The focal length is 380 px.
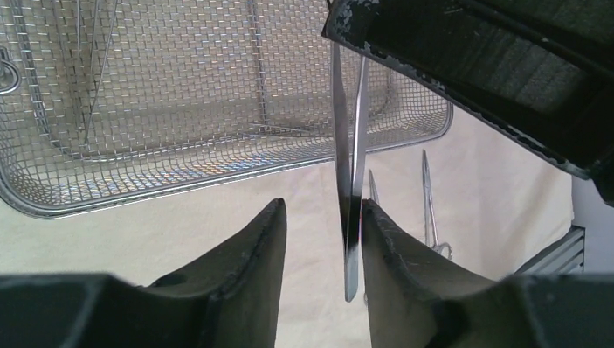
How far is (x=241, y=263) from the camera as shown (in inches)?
3.35

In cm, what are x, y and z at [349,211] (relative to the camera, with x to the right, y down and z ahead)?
(1.6, 1.4, 13.9)

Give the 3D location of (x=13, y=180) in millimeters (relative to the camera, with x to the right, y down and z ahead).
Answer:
(-144, 3, 191)

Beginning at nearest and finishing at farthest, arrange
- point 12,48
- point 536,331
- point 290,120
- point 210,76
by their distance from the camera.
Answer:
point 536,331, point 12,48, point 210,76, point 290,120

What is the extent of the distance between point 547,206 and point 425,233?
1.001 ft

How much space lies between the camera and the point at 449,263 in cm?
8.3

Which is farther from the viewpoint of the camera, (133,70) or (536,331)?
(133,70)

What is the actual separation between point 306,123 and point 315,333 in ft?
0.692

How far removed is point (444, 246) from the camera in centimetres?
48.2

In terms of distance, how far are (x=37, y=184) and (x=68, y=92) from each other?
6.4cm

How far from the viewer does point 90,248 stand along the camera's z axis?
0.269 m

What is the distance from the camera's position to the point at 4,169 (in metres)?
0.186

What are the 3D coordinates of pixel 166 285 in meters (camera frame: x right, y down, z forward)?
(-0.025, 0.020, 0.070)

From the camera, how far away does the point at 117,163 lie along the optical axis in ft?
0.885

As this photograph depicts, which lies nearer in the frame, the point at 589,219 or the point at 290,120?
the point at 290,120

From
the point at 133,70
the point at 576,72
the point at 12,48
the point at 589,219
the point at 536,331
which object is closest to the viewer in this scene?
the point at 536,331

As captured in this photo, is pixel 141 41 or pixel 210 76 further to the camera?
pixel 210 76

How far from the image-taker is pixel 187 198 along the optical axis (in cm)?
30.0

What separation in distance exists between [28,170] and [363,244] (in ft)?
0.726

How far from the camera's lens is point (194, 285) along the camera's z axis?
7.0 cm

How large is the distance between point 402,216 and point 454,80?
348mm

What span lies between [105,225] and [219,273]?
0.230 meters

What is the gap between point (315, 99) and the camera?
1.150 feet
